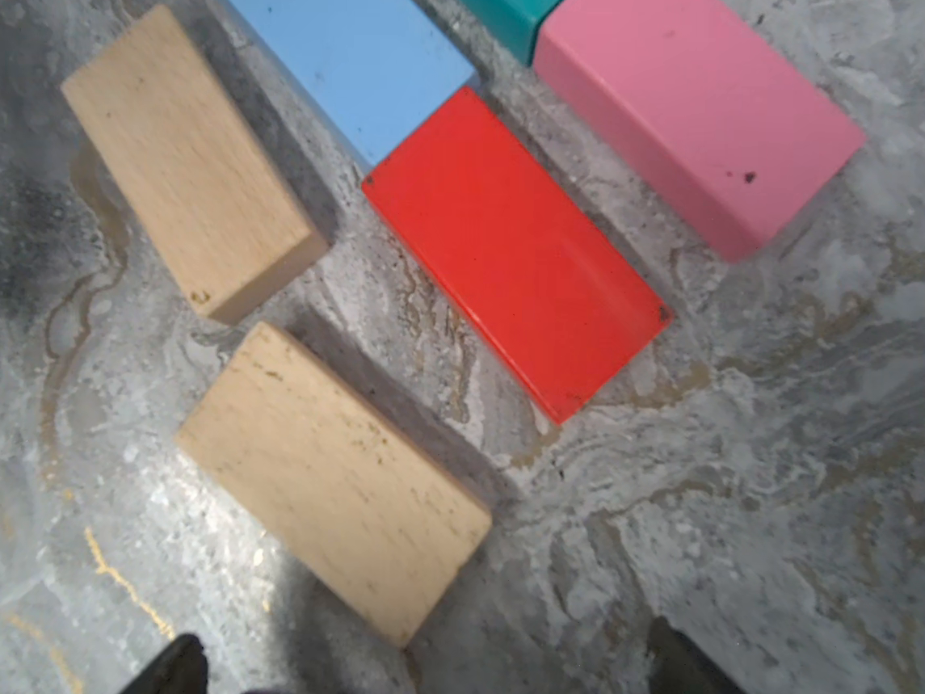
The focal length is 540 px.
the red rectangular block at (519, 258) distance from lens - 10.6 centimeters
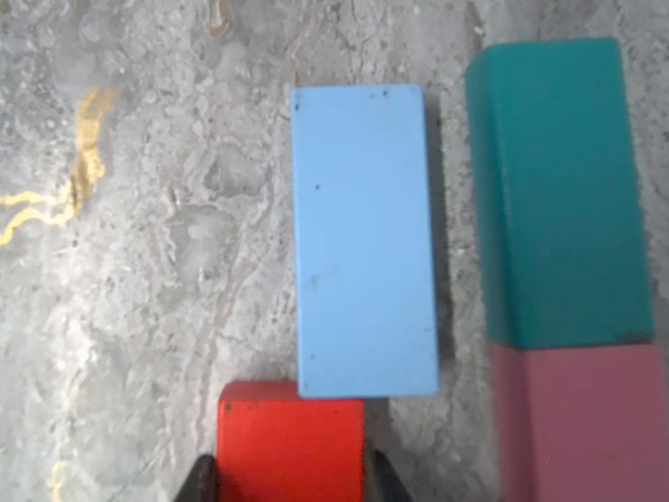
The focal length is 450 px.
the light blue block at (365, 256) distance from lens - 8.8 centimeters
